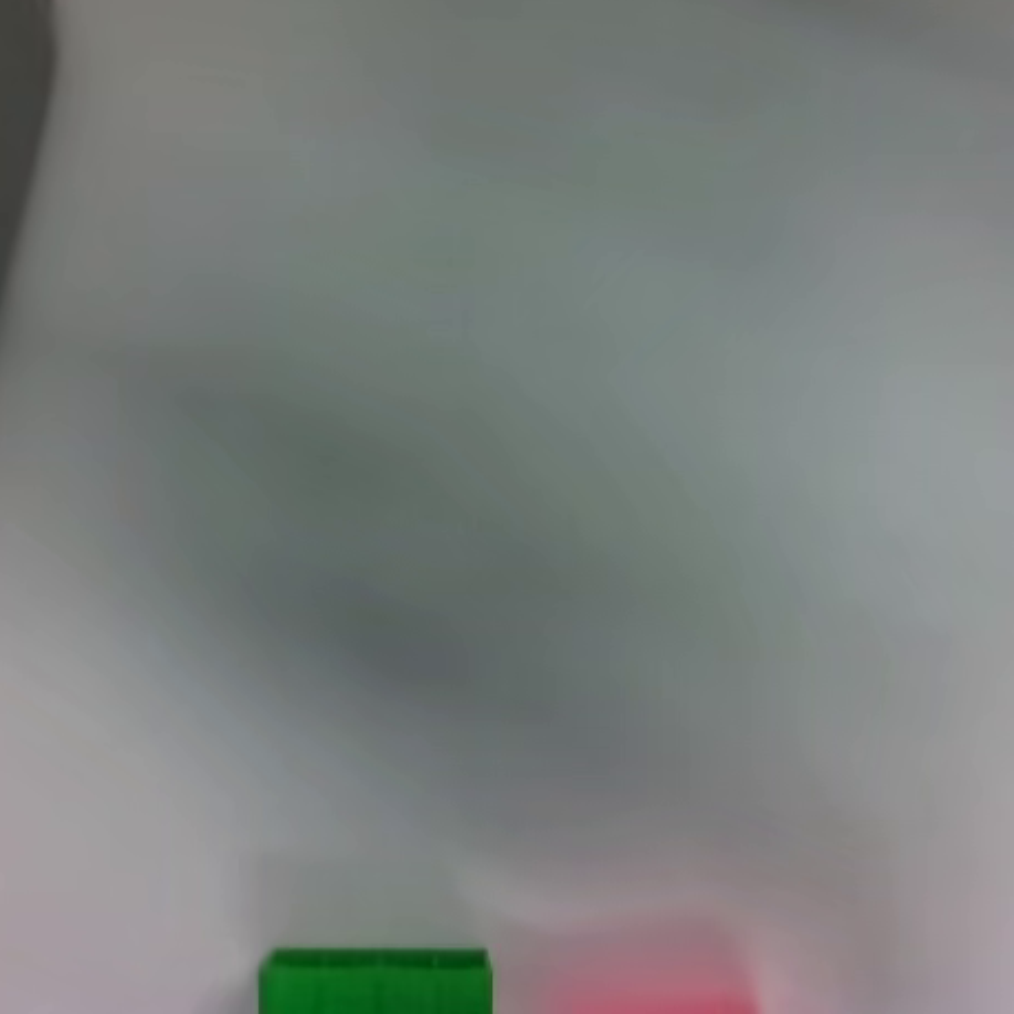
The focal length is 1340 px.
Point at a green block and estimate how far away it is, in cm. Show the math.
Pixel: (301, 979)
Opposite edges: (259, 981), (491, 981)
Apparent span = 491 - 259 = 232 px
Physical span ≈ 3.2 cm
Depth = focal length × physical span / apparent span = 1340 × 3.2 / 232 = 18.5 cm
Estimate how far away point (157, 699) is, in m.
0.20
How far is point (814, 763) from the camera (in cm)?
20.2
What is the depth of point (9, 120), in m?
0.20
